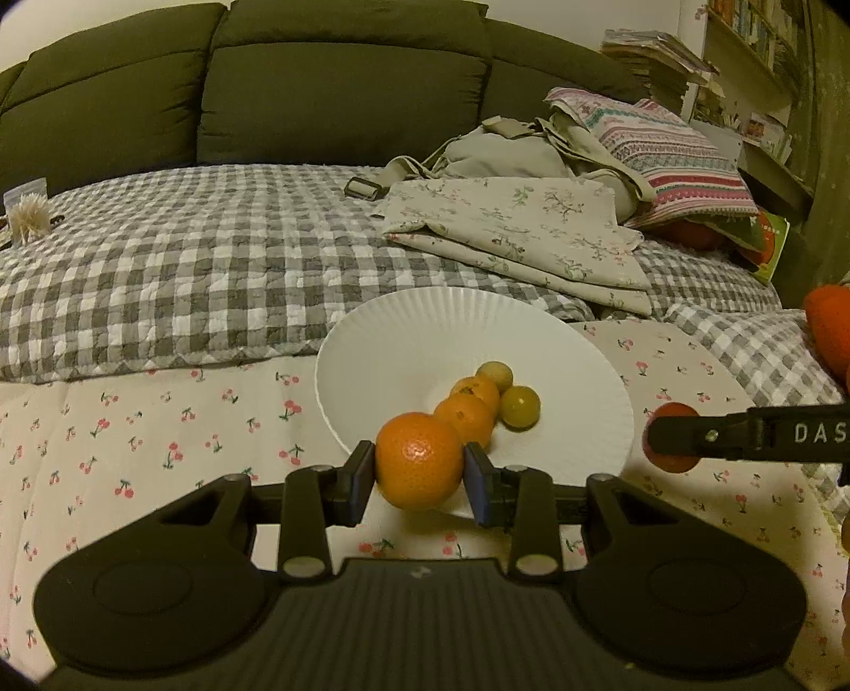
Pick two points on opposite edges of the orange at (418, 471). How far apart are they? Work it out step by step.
Real size ≈ 3.7 cm
Endpoints: (418, 412), (418, 510)
Size in the image = 510 − 412 = 98 px
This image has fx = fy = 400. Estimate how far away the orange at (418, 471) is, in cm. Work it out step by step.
Depth = focal length × real size ÷ size in the image = 400 × 3.7 ÷ 98 = 15.1 cm
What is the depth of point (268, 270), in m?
0.302
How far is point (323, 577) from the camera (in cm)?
5.7
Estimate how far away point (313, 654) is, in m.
0.041
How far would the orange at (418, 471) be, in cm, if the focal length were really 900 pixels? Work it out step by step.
Depth = focal length × real size ÷ size in the image = 900 × 3.7 ÷ 98 = 34.0 cm
